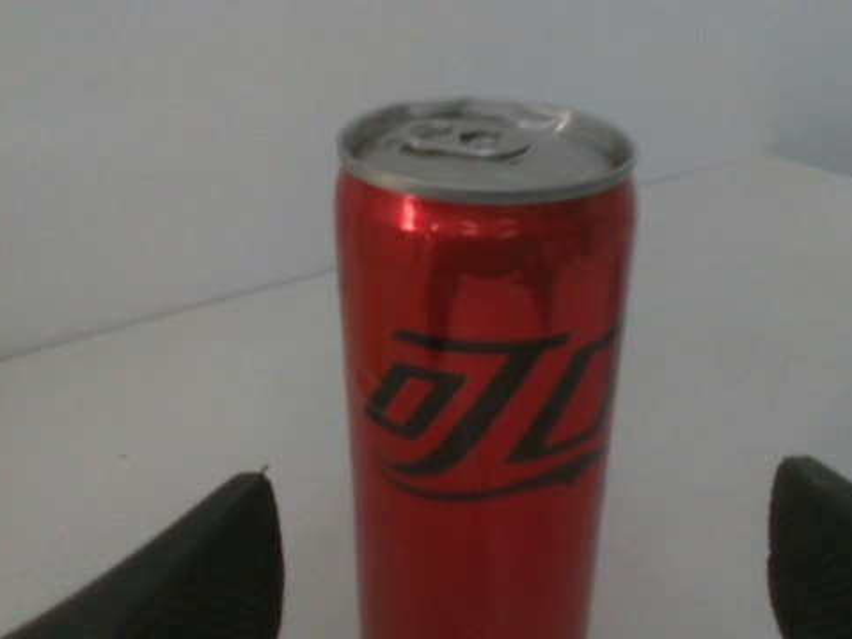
**Question:** In its own camera frame, must the tool tip rise or drop to point straight at the red can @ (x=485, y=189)?
**Answer:** To point straight at the red can, the robot's hand shifts in its camera picture up.

**Question:** Measure the sideways offset of the red can from the jaws. Give it in meters.
**Answer:** The arm's lateral step to align the jaws with the red can is 0.006 metres left.

**Question:** How much more must the gripper move forward for its fingers to be level with the red can? Give it in meters.
**Answer:** The forward offset of the red can from the gripper's fingertips along the gripper's pointing direction is 0.040 metres.

